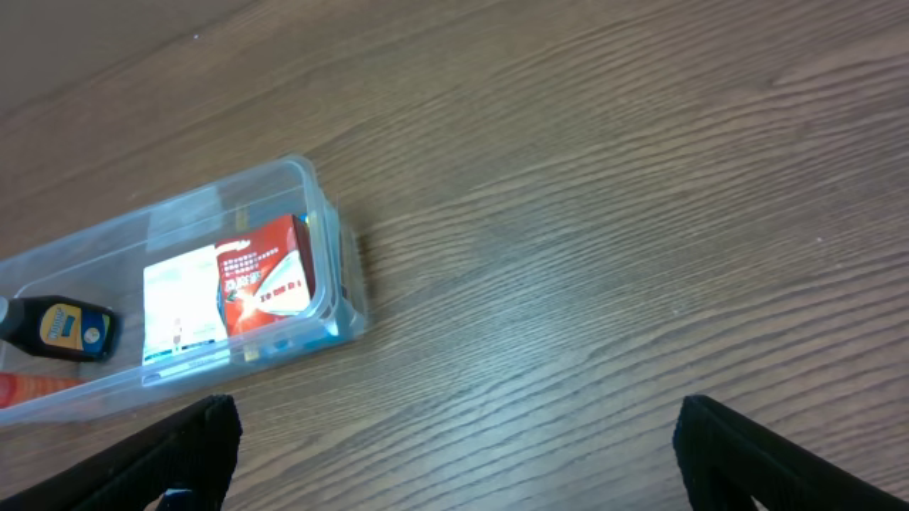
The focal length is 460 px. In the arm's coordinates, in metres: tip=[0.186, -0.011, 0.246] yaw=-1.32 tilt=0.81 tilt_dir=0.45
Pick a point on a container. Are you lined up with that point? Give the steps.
Container: at (87, 267)
Where the gripper would land if lowered vertically: (526, 425)
Gap right in the picture ≈ -0.373 m
Gap up in the picture ≈ 0.128 m
Picture right, in the arm's axes = (cos(yaw), sin(yaw)) = (cos(-1.32), sin(-1.32)) = (0.248, -0.969)
Picture up, in the arm's axes = (-sin(yaw), cos(yaw)) = (0.969, 0.248)
Move = gap right × picture right + gap up × picture up = -0.373 × (0.248, -0.969) + 0.128 × (0.969, 0.248) = (0.032, 0.393) m
Target = tip + move = (0.186, -0.011) + (0.032, 0.393) = (0.218, 0.382) m
Length of the move = √(0.032² + 0.393²) = 0.394 m
Lined up (within 0.02 m)? 0.394 ≥ 0.02, so no
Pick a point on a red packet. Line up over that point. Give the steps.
Red packet: at (266, 256)
Where the gripper would land if lowered vertically: (526, 425)
Gap right in the picture ≈ -0.189 m
Gap up in the picture ≈ 0.122 m
Picture right, in the arm's axes = (cos(yaw), sin(yaw)) = (cos(-1.32), sin(-1.32)) = (0.248, -0.969)
Picture up, in the arm's axes = (-sin(yaw), cos(yaw)) = (0.969, 0.248)
Move = gap right × picture right + gap up × picture up = -0.189 × (0.248, -0.969) + 0.122 × (0.969, 0.248) = (0.071, 0.213) m
Target = tip + move = (0.186, -0.011) + (0.071, 0.213) = (0.257, 0.202) m
Length of the move = √(0.071² + 0.213²) = 0.225 m
Lined up to begin with (within 0.02 m)? 0.225 ≥ 0.02, so no
